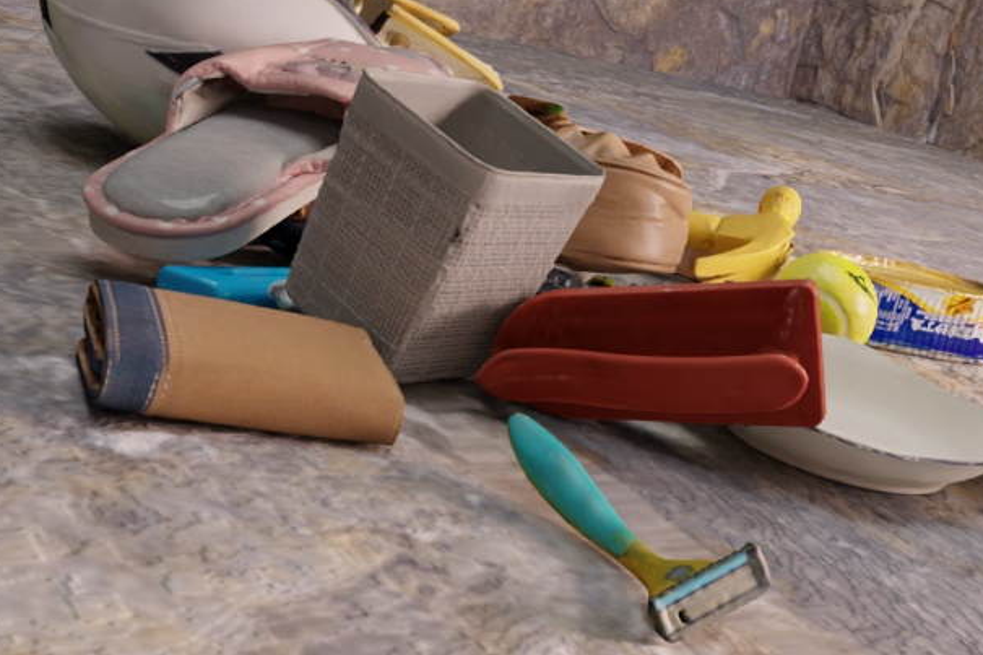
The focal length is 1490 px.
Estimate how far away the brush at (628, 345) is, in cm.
63.4
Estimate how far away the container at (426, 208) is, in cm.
66.2
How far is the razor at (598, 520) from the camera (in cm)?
51.7
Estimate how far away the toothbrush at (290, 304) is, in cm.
77.1
